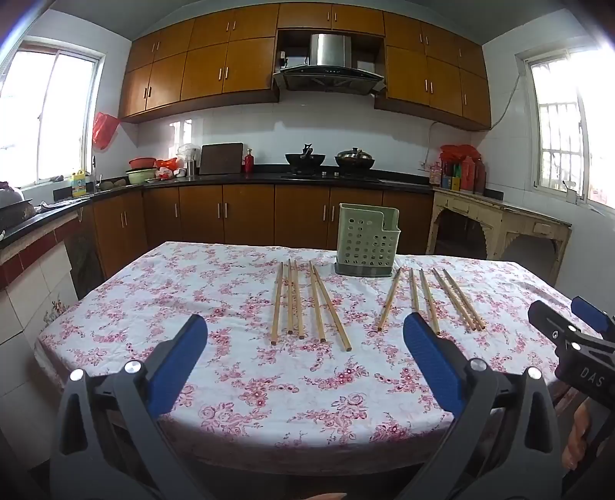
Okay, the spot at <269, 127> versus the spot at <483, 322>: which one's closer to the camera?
The spot at <483, 322>
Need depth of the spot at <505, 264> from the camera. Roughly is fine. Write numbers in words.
Two feet
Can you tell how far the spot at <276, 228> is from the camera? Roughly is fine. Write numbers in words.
Five feet
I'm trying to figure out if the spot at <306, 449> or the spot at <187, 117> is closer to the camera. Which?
The spot at <306, 449>
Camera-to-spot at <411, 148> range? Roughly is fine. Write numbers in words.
Six feet
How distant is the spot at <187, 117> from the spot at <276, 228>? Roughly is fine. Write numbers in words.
Five feet
